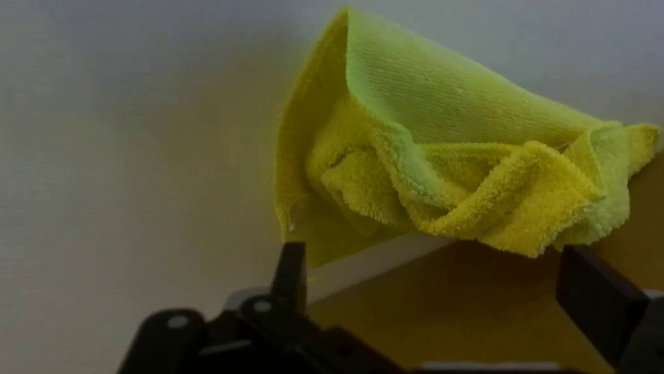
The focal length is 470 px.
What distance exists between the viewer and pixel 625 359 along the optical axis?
0.09 m

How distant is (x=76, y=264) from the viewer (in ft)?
1.25

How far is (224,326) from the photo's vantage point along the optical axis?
0.12 m

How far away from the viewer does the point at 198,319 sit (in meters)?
0.11

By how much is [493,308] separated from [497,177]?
0.353 feet

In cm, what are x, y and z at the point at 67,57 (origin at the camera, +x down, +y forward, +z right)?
(-7.8, 29.2, -16.0)

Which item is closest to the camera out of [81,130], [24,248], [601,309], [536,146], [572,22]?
[601,309]

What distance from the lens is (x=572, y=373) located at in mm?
93

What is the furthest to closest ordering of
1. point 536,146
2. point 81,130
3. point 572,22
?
1. point 81,130
2. point 572,22
3. point 536,146

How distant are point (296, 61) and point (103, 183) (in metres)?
0.17

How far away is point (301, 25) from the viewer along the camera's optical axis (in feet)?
0.91

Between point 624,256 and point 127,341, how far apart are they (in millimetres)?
400

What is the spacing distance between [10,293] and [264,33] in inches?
12.40

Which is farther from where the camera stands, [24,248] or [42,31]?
[24,248]

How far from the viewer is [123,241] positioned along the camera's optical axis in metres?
0.37

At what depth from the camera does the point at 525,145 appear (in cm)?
22.6

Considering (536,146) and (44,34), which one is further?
(44,34)

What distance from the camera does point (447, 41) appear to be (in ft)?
0.91

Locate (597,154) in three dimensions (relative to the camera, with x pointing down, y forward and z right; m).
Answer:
(-0.016, 0.228, 0.130)

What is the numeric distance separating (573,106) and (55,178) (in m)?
0.35

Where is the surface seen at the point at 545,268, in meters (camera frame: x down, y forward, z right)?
(0.052, 0.294, 0.135)

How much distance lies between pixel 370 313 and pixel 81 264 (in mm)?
233

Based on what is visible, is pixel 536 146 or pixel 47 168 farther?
pixel 47 168
